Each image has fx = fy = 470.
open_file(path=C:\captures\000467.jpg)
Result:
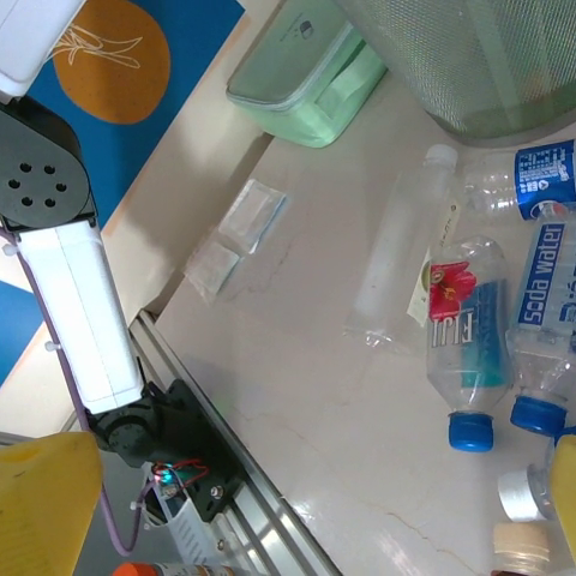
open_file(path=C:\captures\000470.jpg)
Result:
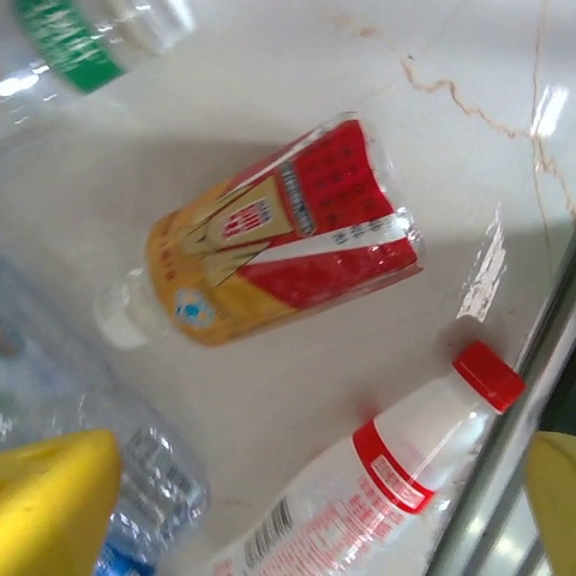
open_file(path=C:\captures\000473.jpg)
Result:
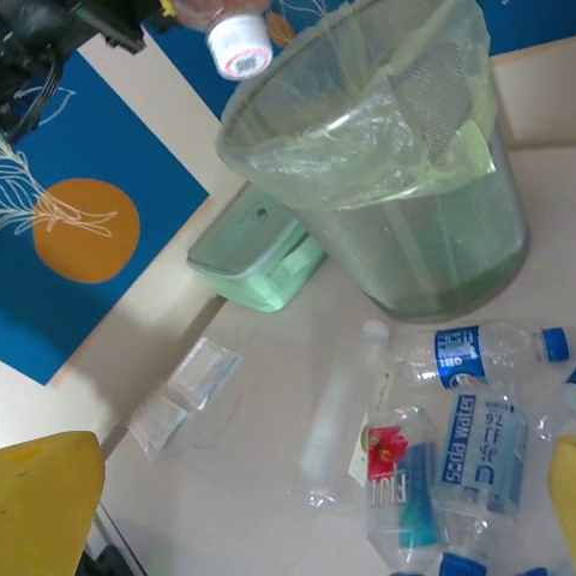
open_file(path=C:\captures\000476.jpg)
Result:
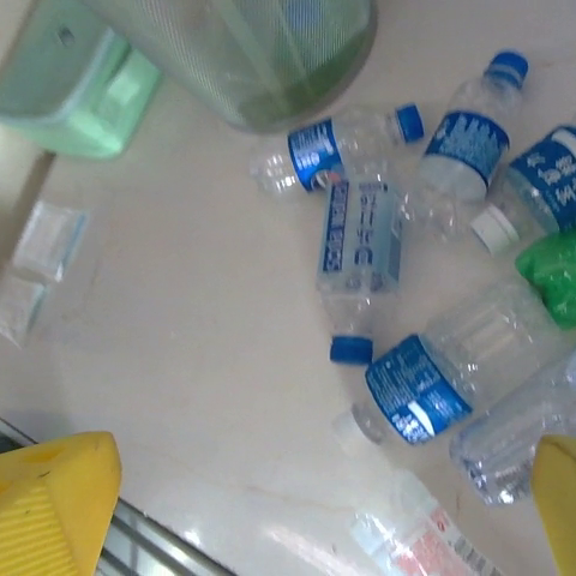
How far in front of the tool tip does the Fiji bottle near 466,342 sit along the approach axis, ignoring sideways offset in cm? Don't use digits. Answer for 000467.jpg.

twenty-two centimetres

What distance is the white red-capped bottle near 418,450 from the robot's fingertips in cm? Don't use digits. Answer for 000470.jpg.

twelve centimetres

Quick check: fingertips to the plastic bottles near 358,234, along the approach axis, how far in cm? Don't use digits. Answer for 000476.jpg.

twenty-seven centimetres

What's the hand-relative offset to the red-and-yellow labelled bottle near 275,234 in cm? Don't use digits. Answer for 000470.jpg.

two centimetres to the left; two centimetres up; eight centimetres forward

